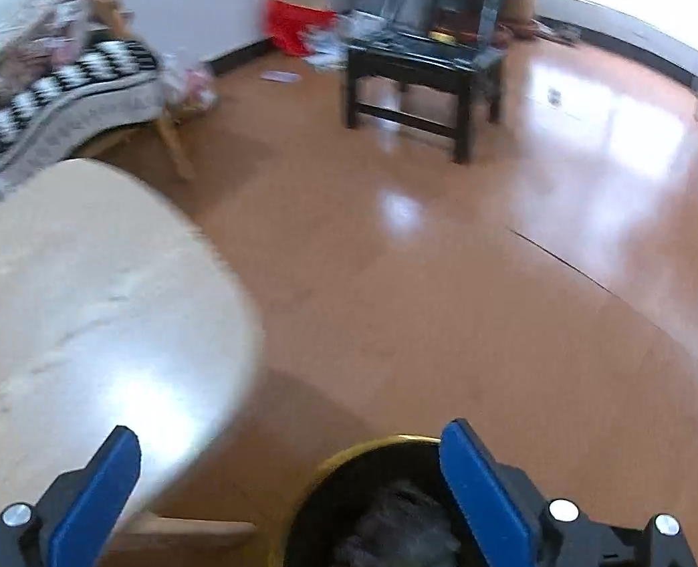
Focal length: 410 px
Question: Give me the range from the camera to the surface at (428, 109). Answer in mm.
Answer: 1366mm

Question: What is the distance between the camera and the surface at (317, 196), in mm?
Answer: 1069mm

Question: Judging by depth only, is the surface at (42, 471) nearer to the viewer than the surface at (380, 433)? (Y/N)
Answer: Y

